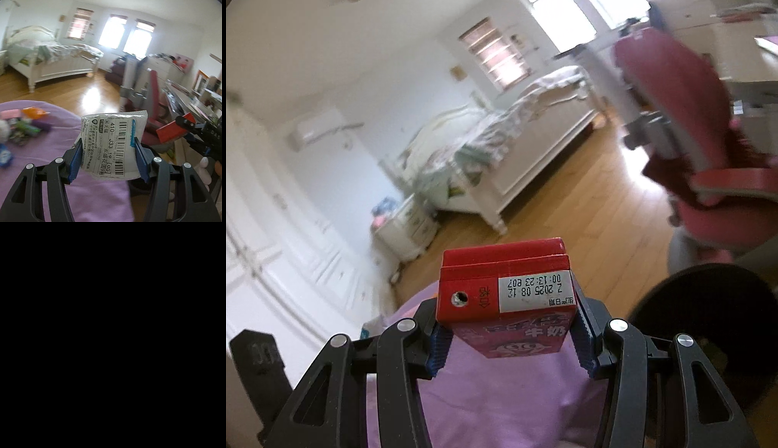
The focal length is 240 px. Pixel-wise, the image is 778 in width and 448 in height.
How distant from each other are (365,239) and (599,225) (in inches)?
102.19

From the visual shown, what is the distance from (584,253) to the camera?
1168mm

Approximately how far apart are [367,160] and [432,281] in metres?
2.19

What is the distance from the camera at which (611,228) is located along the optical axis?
116.6 centimetres

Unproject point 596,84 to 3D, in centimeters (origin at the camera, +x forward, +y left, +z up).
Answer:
(52.8, -25.6, 37.8)

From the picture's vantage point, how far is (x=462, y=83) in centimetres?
362.3

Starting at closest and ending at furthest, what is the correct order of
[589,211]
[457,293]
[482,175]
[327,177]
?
[457,293] < [589,211] < [482,175] < [327,177]

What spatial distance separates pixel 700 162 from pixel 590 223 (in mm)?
1028

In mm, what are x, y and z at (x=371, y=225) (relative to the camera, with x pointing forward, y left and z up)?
(2715, 1670, -17)

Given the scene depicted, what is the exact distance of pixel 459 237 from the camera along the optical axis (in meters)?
2.38

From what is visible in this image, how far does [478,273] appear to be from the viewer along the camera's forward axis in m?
0.09

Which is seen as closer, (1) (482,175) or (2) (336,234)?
(1) (482,175)

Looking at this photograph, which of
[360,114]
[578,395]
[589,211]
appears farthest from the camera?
[360,114]

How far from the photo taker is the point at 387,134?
3.17m

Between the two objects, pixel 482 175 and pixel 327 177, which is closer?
pixel 482 175

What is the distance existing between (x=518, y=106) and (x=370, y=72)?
2915mm

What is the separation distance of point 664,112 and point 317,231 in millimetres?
2255

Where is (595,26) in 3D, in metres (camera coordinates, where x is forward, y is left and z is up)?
(2.188, -1.241, 2.679)

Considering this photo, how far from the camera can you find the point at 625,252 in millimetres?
986

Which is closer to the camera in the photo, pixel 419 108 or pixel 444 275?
pixel 444 275

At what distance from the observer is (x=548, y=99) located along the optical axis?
1945 mm

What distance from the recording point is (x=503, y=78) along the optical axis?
368.4 cm

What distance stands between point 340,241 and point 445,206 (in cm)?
128.0
